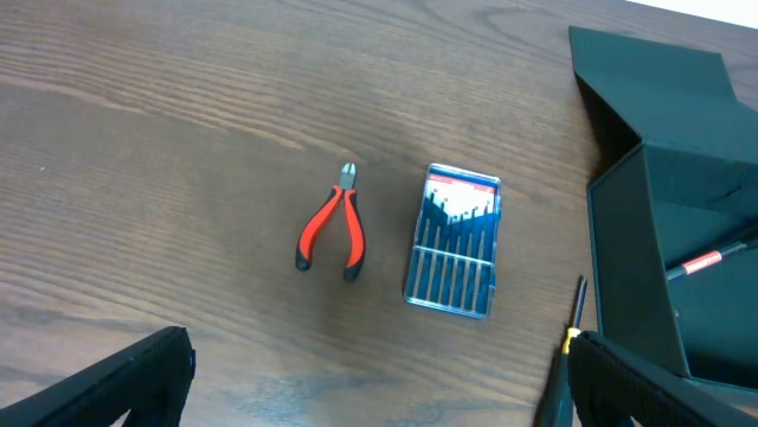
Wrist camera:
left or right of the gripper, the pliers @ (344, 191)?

Left.

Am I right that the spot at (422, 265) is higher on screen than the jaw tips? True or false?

True.

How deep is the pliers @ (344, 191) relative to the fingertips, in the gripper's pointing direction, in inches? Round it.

10in.

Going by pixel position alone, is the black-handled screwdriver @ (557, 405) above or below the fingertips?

Below.

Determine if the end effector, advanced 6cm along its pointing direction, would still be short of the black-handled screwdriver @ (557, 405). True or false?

True.

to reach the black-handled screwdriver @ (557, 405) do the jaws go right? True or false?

True.

